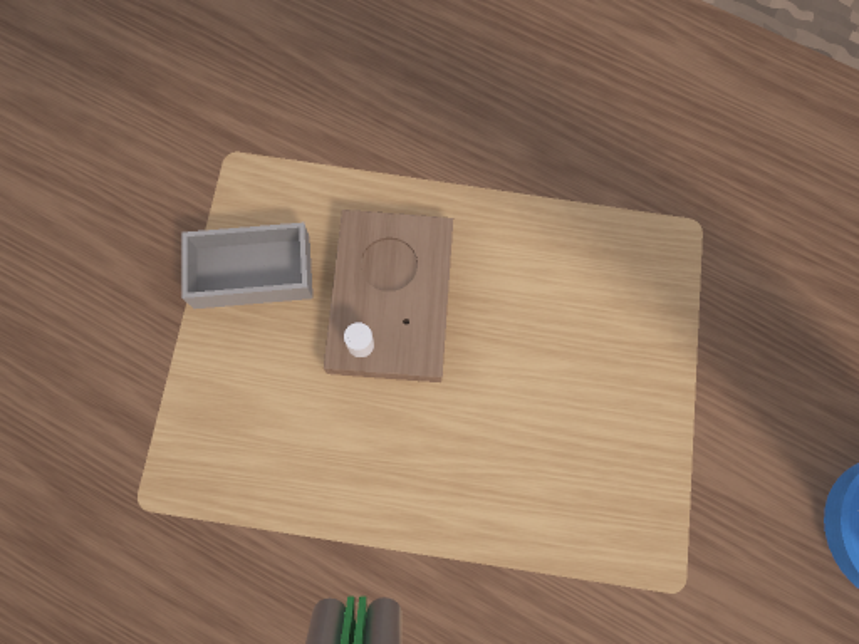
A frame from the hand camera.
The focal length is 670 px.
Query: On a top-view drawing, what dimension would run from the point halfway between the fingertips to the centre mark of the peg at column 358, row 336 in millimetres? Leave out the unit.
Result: 119
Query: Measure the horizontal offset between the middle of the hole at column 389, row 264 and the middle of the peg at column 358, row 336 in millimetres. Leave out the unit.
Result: 57
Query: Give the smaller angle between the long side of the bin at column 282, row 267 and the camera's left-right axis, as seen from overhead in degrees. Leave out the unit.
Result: 6
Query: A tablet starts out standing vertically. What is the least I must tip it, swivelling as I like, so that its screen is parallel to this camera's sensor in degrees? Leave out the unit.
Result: 75
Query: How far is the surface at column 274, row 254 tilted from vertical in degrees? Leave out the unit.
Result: 90
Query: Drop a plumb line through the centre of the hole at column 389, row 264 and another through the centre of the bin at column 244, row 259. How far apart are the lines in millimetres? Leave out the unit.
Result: 93
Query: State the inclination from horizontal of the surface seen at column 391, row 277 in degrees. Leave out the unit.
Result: 0
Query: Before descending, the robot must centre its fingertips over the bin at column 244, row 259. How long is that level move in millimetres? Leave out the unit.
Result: 199
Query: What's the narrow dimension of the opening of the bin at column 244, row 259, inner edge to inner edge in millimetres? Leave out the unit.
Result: 38
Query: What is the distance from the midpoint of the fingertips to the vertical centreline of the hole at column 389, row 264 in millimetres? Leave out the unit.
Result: 170
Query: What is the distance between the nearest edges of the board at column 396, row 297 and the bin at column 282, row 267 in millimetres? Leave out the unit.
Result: 15
